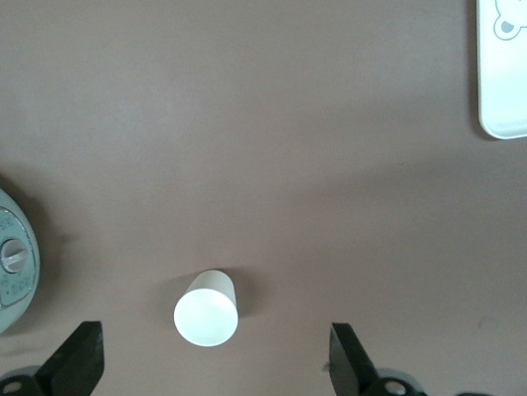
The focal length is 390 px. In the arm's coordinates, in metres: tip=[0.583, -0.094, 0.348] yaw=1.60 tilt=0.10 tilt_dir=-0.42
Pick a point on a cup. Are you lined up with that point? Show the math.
Cup: pixel (207, 308)
Where the gripper would land: (245, 197)
Gap right in the picture ≈ -0.043 m
Gap up in the picture ≈ -0.118 m
Picture right, in the arm's axes = (cos(yaw), sin(yaw)) = (cos(1.60), sin(1.60)) = (-0.029, 1.000)
Picture up, in the arm's axes = (-sin(yaw), cos(yaw)) = (-1.000, -0.029)
Move = gap right · picture right + gap up · picture up = -0.043 · (-0.029, 1.000) + (-0.118) · (-1.000, -0.029) = (0.119, -0.040) m
Goal = tip + move = (0.583, -0.094) + (0.119, -0.040) = (0.702, -0.134) m
Length of the move = √(0.119² + (-0.040)²) = 0.126 m
Lined up (within 0.02 m)? 0.126 ≥ 0.02, so no
